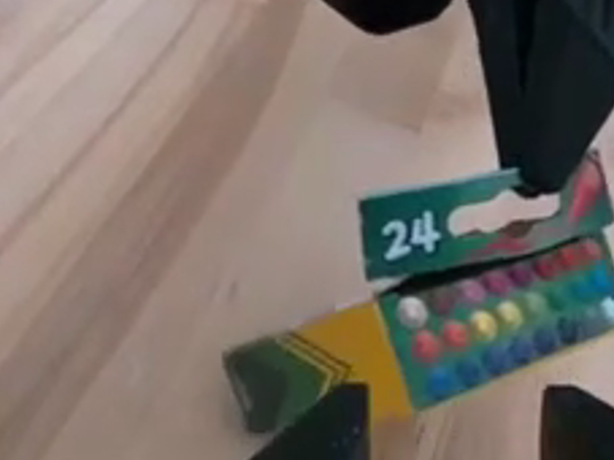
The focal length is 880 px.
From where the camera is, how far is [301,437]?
88 millimetres

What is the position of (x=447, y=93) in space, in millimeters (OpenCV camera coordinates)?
(69, -65, 422)

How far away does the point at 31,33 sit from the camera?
376mm

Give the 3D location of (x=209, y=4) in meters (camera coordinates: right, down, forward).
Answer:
(-0.044, -0.105, 0.421)

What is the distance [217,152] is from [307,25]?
10.8 cm

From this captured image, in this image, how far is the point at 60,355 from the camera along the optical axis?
0.277 metres

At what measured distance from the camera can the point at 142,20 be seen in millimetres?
400

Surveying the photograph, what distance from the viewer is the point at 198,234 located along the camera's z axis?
324 mm

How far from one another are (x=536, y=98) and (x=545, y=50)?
1.1 cm

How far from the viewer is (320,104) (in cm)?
39.2

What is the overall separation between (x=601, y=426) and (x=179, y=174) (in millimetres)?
270

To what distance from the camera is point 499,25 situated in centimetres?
20.2

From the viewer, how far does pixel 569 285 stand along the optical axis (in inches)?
7.54

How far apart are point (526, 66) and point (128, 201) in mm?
174

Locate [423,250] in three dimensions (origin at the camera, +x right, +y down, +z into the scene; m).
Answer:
(0.024, 0.004, 0.180)

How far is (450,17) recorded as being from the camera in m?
0.470
